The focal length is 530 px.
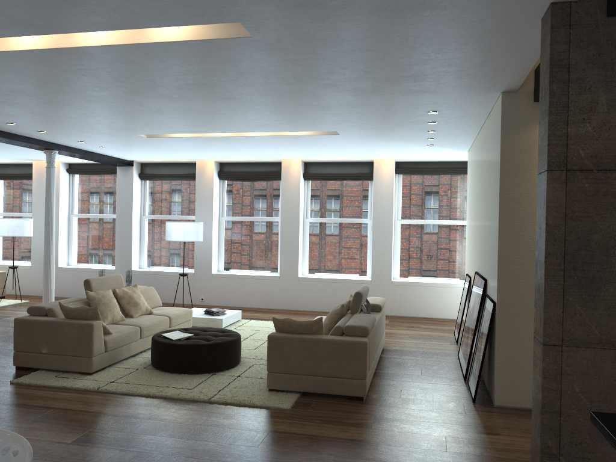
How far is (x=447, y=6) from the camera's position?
3.15 m

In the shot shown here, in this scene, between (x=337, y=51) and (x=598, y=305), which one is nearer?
(x=598, y=305)

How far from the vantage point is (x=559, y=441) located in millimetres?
3066

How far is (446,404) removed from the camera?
5117 millimetres

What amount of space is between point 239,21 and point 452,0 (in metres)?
1.34

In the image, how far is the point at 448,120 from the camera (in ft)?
21.0

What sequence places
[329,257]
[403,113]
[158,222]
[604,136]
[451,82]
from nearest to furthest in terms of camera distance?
[604,136] < [451,82] < [403,113] < [329,257] < [158,222]

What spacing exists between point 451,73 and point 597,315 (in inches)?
93.3

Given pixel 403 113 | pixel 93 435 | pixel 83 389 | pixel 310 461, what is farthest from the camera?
pixel 403 113

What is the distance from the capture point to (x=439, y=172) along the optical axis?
10.3 metres

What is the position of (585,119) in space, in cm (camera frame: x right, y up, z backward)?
(158, 63, -303)

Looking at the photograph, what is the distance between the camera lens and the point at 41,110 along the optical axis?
21.0 feet

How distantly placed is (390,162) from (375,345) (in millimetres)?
5060

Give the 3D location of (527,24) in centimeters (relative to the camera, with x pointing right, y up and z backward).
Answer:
(140, 132, -341)

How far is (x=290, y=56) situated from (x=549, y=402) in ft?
9.84

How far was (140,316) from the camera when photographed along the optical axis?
7.33 m

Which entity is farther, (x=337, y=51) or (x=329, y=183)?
(x=329, y=183)

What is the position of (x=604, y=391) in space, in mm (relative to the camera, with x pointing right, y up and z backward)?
(1674, -909, -3014)

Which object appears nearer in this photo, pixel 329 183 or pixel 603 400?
pixel 603 400

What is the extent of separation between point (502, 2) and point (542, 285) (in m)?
1.66

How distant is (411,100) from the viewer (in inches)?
216

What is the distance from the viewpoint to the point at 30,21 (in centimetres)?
353

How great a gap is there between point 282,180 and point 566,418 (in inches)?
322
